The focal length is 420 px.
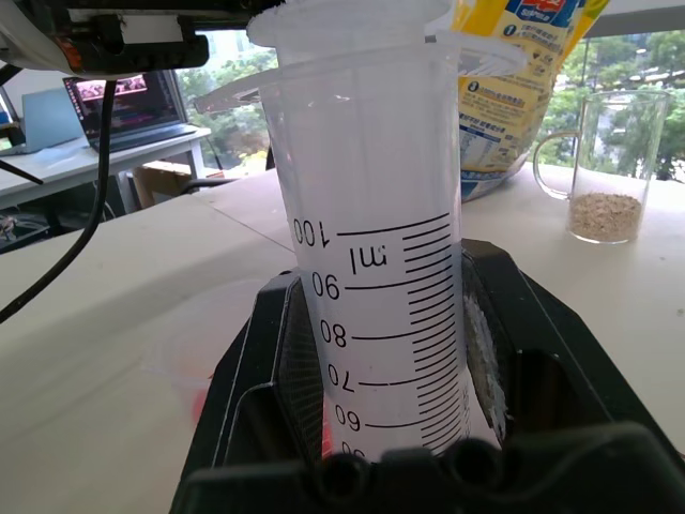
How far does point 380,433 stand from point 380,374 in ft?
0.05

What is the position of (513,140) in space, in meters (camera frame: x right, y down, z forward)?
(0.213, -0.142, 0.511)

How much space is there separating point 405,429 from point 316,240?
1.79 inches

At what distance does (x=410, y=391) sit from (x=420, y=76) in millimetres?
61

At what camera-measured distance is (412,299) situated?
80 mm

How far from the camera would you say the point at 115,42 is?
4.52 inches

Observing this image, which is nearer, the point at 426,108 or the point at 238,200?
the point at 426,108

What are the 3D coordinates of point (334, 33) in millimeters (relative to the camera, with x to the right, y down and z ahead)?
(-1, -38, 71)

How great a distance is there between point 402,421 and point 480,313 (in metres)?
0.03

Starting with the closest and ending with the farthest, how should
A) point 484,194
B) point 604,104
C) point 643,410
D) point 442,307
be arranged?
point 643,410, point 442,307, point 604,104, point 484,194

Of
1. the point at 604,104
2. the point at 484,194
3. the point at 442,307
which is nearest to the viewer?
the point at 442,307

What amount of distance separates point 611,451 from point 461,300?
0.127ft

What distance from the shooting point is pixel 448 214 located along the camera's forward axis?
0.08 m

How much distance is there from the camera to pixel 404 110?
0.07 metres

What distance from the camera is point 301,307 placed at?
0.280 feet

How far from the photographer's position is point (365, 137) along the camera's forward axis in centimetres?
7.2

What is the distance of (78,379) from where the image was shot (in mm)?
321

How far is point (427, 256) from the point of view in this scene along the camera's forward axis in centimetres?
7.9

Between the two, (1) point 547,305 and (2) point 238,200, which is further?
(2) point 238,200

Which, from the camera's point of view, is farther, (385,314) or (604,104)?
(604,104)

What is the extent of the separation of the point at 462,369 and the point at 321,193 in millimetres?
51

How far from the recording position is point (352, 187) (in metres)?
0.07

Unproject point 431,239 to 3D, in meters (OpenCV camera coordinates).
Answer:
(0.018, -0.003, 0.079)
